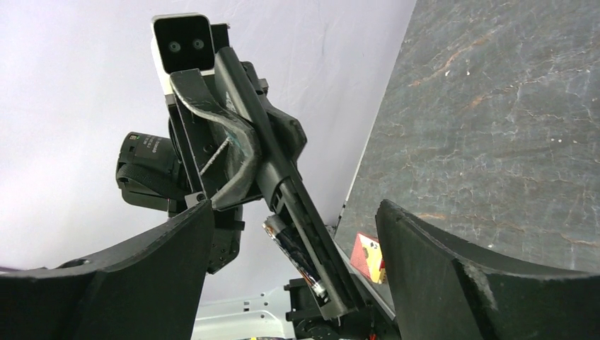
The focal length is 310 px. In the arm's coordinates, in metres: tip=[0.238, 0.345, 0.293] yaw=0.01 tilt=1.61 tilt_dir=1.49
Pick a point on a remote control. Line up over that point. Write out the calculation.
Remote control: at (315, 227)
Where the gripper would land: (295, 205)
Gap right in the image: about 0.011 m
Gap up in the image: about -0.018 m
Image right, in the arm's axes = (cos(yaw), sin(yaw)) = (cos(0.01), sin(0.01)) = (1.000, 0.010)
Image up, in the arm's axes = (-sin(yaw), cos(yaw)) = (-0.010, 1.000)
Move = gap right * image right + gap up * image up = 0.011 * (1.000, 0.010) + (-0.018) * (-0.010, 1.000) = (0.011, -0.018) m
New position = tip + move = (0.238, 0.345) + (0.011, -0.018) = (0.249, 0.327) m
Distance to move = sqrt(0.011^2 + (-0.018)^2) = 0.021 m
Lined up before the move (within 0.02 m)? 0.021 >= 0.02, so no
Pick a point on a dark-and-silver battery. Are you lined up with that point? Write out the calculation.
Dark-and-silver battery: at (291, 253)
Where the gripper would land: (295, 205)
Gap right in the image: about -0.009 m
Gap up in the image: about -0.022 m
Image right, in the arm's axes = (cos(yaw), sin(yaw)) = (cos(0.01), sin(0.01)) = (1.000, 0.010)
Image up, in the arm's axes = (-sin(yaw), cos(yaw)) = (-0.010, 1.000)
Move = gap right * image right + gap up * image up = -0.009 * (1.000, 0.010) + (-0.022) * (-0.010, 1.000) = (-0.009, -0.022) m
New position = tip + move = (0.238, 0.345) + (-0.009, -0.022) = (0.229, 0.323) m
Distance to move = sqrt((-0.009)^2 + (-0.022)^2) = 0.024 m
Lined up (within 0.02 m)? 0.024 >= 0.02, so no
